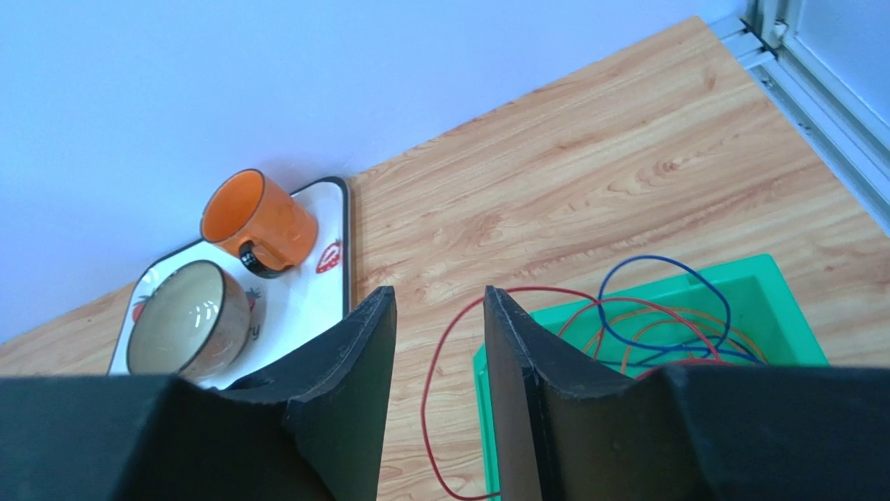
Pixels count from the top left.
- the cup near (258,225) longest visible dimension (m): 0.118
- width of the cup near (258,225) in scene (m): 0.082
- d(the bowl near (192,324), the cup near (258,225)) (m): 0.148
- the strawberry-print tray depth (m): 0.462
